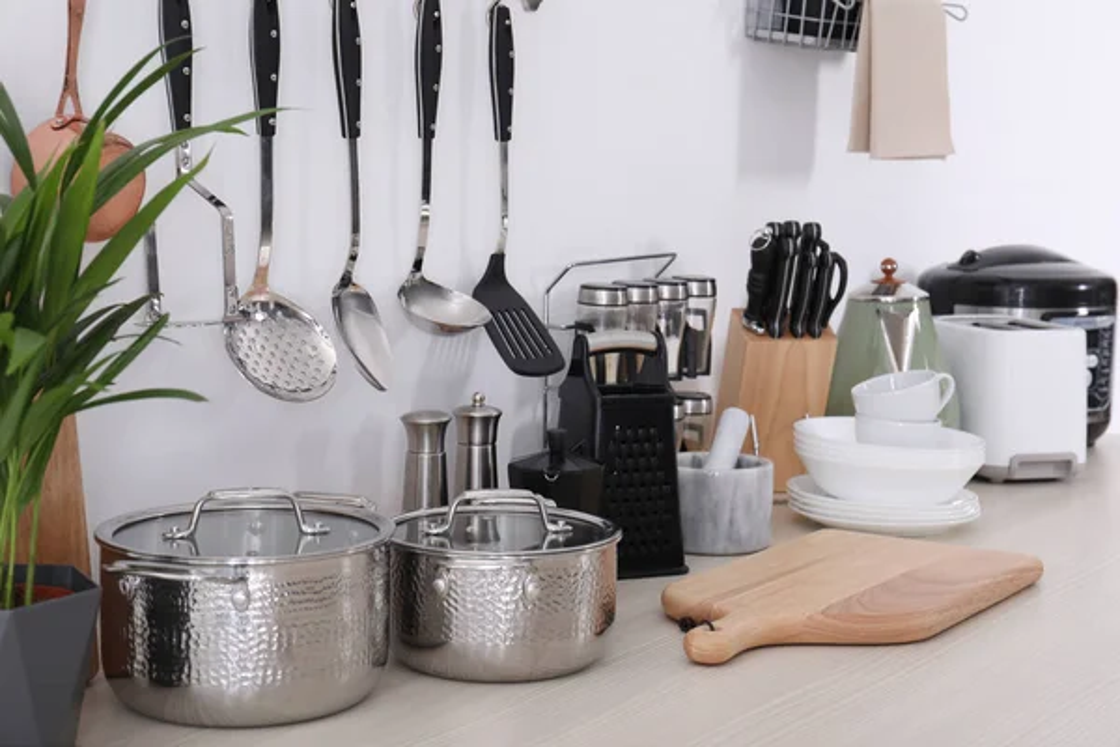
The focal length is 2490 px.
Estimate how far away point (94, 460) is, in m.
2.100
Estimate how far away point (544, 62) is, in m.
2.521
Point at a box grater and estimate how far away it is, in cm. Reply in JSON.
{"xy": [630, 449], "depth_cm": 233.8}
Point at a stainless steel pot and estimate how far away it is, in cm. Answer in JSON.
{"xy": [245, 609], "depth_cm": 186.4}
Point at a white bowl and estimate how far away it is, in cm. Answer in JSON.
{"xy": [880, 454], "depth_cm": 251.9}
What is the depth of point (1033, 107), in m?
3.364
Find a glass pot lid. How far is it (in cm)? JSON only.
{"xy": [249, 529], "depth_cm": 200.8}
